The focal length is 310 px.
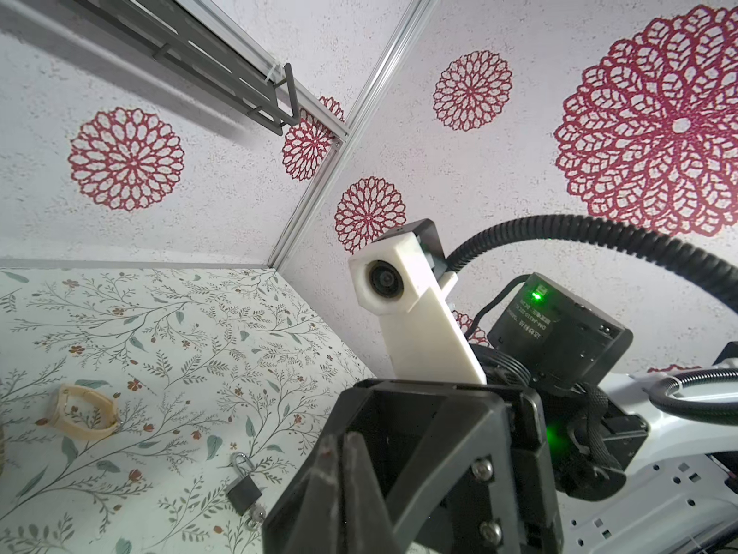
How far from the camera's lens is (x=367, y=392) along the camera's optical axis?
16.6 centimetres

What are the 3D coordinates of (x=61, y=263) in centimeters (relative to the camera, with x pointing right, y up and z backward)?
(-49.5, 2.0, -45.9)

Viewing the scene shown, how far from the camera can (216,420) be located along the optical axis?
0.416 meters

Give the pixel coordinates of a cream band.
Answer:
(81, 412)

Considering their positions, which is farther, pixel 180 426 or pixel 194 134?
pixel 194 134

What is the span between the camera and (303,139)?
75.2cm

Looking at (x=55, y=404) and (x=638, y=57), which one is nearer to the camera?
(x=55, y=404)

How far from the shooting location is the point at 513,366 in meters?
0.199

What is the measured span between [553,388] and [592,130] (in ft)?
2.103

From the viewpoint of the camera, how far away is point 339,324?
0.871 meters

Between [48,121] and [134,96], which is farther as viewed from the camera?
[134,96]

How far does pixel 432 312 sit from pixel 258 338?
20.96 inches

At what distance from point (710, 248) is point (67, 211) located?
1075mm

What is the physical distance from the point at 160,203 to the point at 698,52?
3.258 feet

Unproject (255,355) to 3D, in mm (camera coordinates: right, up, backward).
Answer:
(-215, -138, -564)

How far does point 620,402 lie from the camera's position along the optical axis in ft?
0.855

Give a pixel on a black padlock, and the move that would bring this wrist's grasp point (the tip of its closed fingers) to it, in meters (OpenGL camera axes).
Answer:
[243, 491], offset (-0.141, -0.188, -0.264)

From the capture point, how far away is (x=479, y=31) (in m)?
0.710

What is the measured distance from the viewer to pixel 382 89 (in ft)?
2.600
